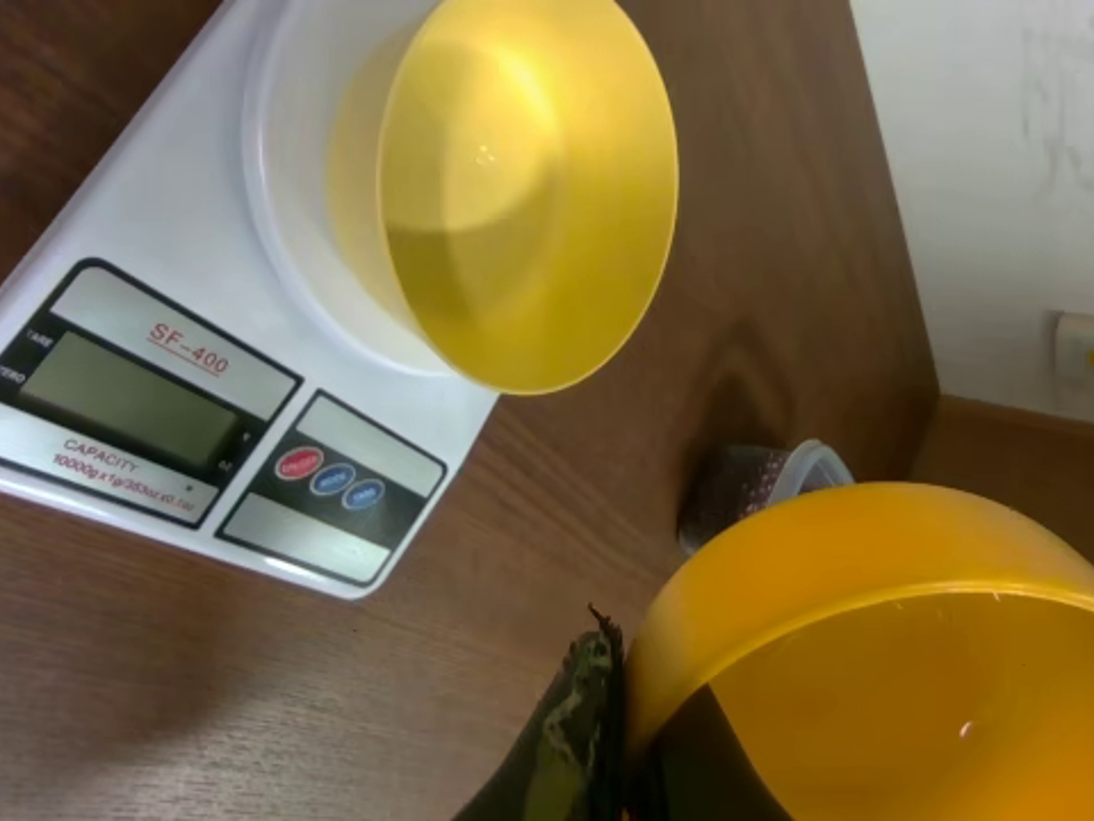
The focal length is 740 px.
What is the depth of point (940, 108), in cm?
57.0
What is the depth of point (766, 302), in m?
0.53
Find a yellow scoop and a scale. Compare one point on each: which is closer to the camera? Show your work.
Yellow scoop: pixel (516, 224), depth ~ 26.5 cm
Scale: pixel (156, 395), depth ~ 20.3 cm
Compare the depths: 20.3 < 26.5
Answer: scale
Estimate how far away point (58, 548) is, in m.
0.21
